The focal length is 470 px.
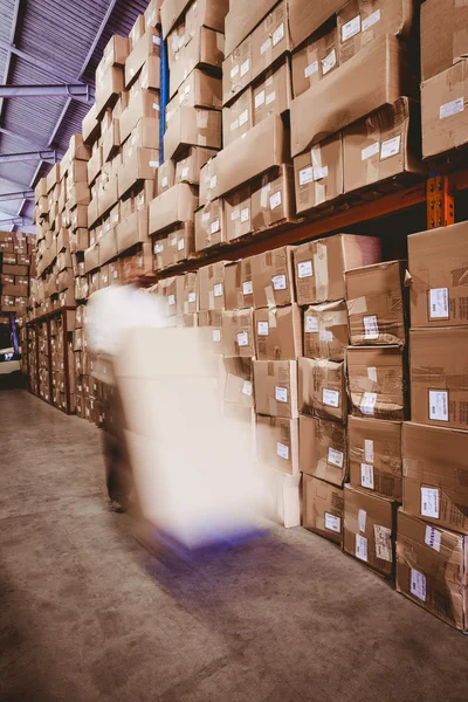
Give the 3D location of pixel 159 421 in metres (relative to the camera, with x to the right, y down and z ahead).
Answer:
(-0.37, 0.35, 2.32)

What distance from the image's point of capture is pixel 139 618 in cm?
184

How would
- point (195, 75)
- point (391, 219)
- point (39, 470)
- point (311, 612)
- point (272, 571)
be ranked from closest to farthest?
point (311, 612) → point (272, 571) → point (391, 219) → point (195, 75) → point (39, 470)

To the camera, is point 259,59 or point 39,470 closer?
point 259,59

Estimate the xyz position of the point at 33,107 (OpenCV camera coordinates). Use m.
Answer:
(-4.15, -5.05, 9.64)

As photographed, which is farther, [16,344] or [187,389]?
[16,344]

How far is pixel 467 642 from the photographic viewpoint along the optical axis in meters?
1.64

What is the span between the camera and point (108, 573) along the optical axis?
7.26 feet

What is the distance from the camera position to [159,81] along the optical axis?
4164mm

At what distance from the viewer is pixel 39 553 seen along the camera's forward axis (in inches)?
96.9

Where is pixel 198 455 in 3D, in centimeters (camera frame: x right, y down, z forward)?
(-19, 55, 243)

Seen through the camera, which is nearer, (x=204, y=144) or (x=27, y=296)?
(x=204, y=144)

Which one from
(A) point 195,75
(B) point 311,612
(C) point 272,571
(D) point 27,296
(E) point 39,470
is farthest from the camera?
(D) point 27,296

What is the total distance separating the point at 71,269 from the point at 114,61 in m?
3.30

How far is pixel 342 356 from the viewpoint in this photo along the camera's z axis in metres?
2.36

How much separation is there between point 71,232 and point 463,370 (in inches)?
251

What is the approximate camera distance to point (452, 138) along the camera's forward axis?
5.60 feet

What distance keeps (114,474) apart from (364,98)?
2.45 meters

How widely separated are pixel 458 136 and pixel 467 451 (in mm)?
1142

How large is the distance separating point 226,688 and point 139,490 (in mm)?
1300

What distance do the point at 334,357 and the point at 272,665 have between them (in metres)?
1.38

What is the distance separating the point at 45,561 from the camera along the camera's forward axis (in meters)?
2.38

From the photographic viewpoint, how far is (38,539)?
264 cm
